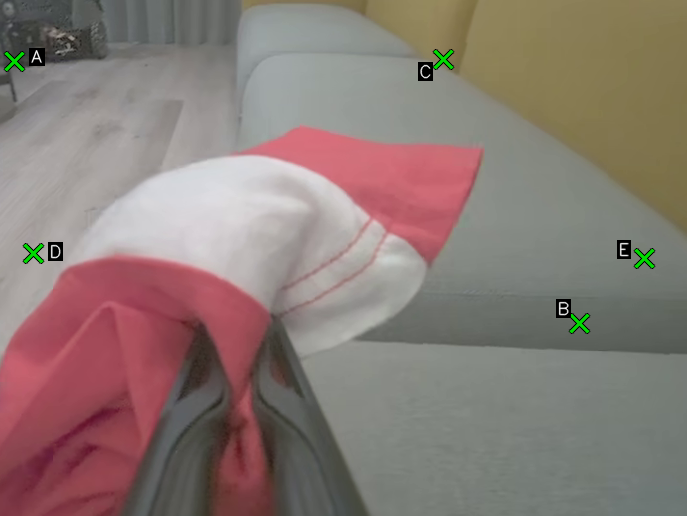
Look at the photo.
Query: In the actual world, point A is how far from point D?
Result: 206.2 centimeters
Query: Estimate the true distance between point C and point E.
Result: 112.6 centimeters
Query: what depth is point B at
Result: 54.2 centimeters
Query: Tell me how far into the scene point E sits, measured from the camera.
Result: 59.6 centimeters
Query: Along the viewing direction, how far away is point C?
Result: 154.8 centimeters
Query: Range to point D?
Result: 98.4 centimeters
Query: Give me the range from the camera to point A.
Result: 234.6 centimeters
